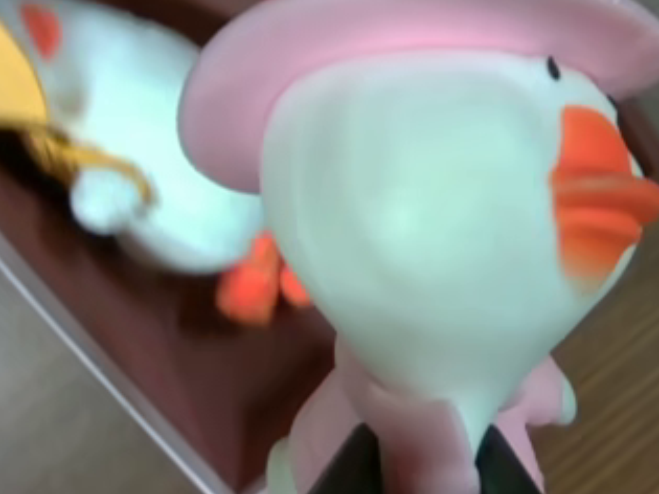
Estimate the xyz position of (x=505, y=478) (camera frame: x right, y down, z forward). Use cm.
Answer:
(1.9, 2.5, 7.3)

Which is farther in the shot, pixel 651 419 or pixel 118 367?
pixel 651 419

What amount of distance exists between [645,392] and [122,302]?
0.25 meters

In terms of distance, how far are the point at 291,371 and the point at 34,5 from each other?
0.563ft

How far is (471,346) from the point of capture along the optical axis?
0.259ft

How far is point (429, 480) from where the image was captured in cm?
7.9

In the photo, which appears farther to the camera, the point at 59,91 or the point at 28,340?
the point at 28,340

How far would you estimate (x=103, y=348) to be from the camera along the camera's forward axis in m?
0.22

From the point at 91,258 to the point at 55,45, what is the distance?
3.08 inches

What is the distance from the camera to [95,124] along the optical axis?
9.14 inches

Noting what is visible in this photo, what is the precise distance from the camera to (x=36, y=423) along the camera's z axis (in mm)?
312

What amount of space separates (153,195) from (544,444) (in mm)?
219

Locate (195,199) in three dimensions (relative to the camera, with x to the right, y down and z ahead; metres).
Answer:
(-0.043, -0.016, 0.231)

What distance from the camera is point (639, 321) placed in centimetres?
31.9

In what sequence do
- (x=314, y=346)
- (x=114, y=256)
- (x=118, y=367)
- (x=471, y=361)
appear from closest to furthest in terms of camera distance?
(x=471, y=361)
(x=118, y=367)
(x=114, y=256)
(x=314, y=346)

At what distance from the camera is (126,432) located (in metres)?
0.31

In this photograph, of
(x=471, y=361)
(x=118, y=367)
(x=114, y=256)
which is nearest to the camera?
(x=471, y=361)

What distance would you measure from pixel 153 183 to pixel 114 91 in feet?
0.11

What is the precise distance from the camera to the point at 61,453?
0.31 meters

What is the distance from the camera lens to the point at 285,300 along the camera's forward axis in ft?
1.00

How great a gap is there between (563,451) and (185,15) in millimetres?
266

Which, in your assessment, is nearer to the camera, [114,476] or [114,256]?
[114,256]

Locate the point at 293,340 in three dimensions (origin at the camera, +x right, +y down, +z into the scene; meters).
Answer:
(-0.014, 0.041, 0.307)
